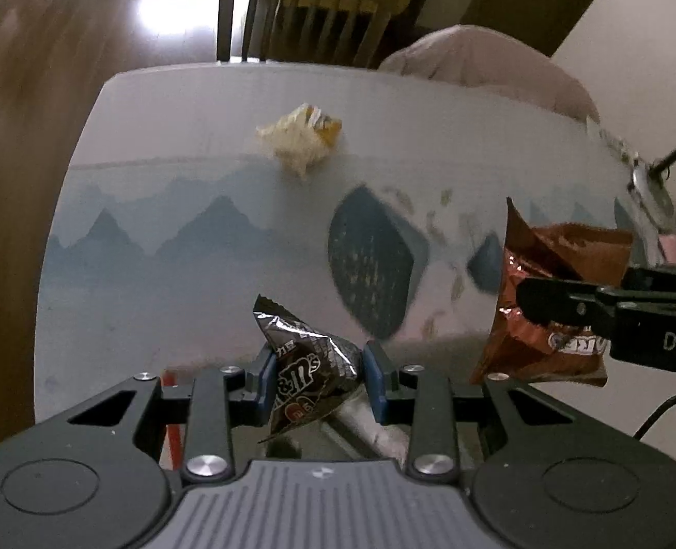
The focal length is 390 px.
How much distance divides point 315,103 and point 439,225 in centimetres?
23.2

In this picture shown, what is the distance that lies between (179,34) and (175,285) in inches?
68.29

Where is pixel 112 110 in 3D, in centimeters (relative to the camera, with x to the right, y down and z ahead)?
(-28.3, -20.6, 39.8)

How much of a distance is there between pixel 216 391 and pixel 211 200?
33.5 cm

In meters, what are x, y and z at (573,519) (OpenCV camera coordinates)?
(0.037, 0.038, 0.042)

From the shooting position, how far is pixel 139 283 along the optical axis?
33.5cm

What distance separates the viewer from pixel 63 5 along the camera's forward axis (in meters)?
1.404

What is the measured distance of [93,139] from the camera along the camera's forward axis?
37.6 cm

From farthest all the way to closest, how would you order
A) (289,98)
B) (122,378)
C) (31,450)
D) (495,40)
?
(495,40) > (289,98) > (122,378) > (31,450)

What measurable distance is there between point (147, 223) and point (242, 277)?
0.380ft

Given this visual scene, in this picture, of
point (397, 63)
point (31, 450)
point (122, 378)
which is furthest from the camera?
point (397, 63)

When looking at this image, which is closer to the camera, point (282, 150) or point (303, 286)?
point (303, 286)

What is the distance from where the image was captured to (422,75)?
2.610 ft

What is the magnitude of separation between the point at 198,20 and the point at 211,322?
1.898 m

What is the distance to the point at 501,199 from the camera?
0.512 m

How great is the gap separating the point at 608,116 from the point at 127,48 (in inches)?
76.49

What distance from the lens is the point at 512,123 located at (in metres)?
0.604

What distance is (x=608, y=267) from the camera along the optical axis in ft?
0.542

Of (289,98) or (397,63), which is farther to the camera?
(397,63)

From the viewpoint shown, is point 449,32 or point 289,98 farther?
point 449,32

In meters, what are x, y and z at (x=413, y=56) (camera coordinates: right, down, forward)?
(0.179, -0.503, 0.785)

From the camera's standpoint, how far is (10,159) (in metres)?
1.023

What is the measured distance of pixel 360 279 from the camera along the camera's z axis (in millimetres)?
403
